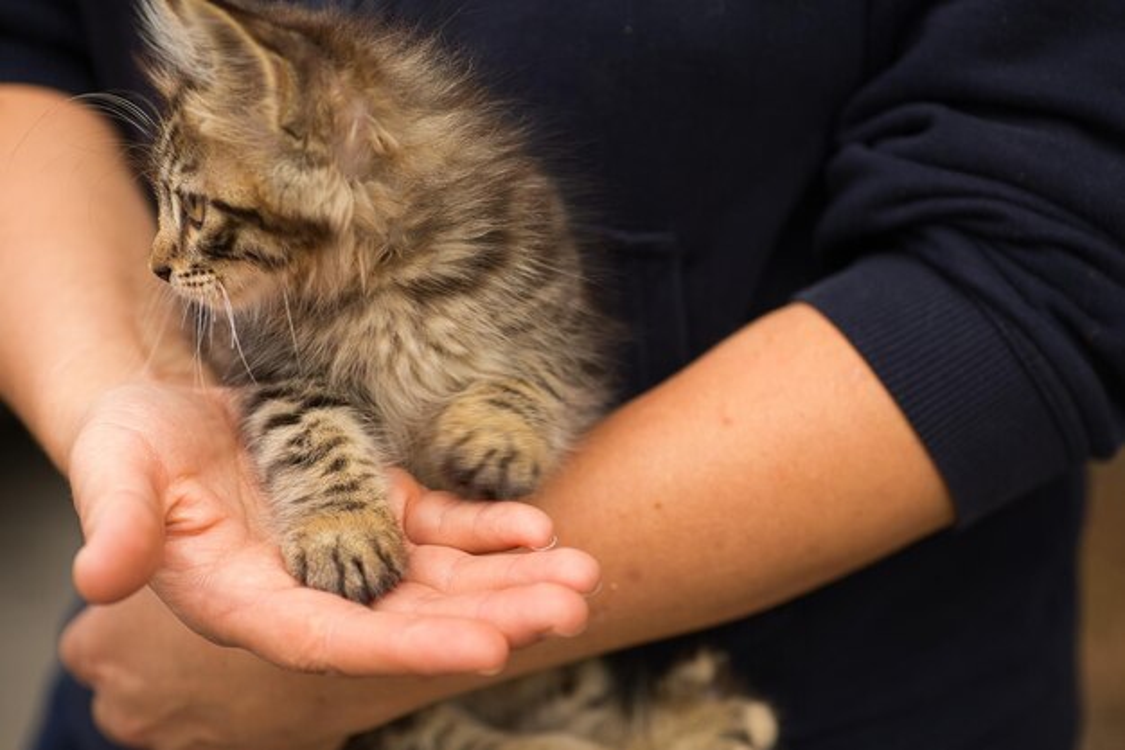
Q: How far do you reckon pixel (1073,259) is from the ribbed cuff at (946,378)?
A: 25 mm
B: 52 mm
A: B
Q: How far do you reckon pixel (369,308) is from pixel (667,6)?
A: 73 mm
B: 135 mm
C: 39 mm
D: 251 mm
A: B
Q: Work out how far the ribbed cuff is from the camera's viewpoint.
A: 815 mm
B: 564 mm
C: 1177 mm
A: B
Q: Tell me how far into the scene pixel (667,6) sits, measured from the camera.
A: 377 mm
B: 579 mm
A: B
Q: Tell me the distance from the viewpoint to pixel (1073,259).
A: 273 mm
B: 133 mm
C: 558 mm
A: C
